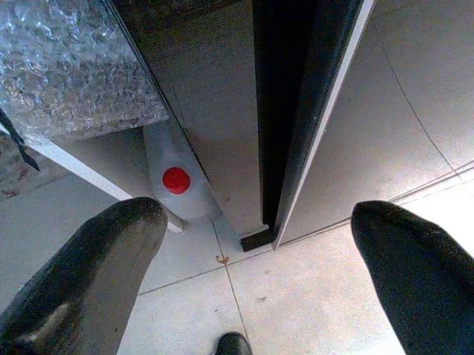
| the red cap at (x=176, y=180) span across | 0.047 m. |
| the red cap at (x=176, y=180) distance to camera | 0.512 m. |
